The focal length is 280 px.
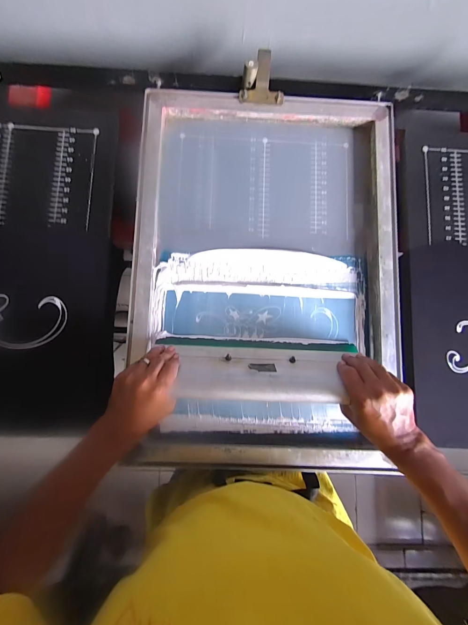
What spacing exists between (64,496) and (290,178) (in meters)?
0.599

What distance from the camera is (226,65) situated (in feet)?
1.902

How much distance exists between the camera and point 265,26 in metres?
0.526

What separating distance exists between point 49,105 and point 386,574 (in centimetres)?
85.1

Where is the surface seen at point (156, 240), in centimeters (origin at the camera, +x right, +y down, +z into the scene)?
(-14.2, -13.1, 49.6)

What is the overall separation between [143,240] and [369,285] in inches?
16.30

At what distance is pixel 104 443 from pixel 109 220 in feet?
1.237

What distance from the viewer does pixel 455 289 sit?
54.3 centimetres

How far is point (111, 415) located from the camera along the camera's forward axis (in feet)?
1.183

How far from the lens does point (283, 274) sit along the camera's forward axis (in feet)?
1.669

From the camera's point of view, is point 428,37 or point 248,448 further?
point 428,37

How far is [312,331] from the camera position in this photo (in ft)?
1.651

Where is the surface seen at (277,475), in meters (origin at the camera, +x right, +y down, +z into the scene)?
(0.074, 0.284, 0.491)

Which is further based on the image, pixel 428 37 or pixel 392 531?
pixel 392 531

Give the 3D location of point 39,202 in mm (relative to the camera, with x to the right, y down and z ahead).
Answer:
(-355, -200, 487)

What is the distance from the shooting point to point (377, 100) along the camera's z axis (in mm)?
541

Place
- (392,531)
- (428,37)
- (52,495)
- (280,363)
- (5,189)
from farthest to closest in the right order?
1. (392,531)
2. (428,37)
3. (5,189)
4. (280,363)
5. (52,495)

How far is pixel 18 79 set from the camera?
0.511 m

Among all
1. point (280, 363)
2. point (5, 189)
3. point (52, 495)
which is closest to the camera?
point (52, 495)

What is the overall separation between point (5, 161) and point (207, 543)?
683 millimetres

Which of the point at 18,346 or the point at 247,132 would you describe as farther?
the point at 247,132

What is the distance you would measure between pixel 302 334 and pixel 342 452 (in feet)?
0.652

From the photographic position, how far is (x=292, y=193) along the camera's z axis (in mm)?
525
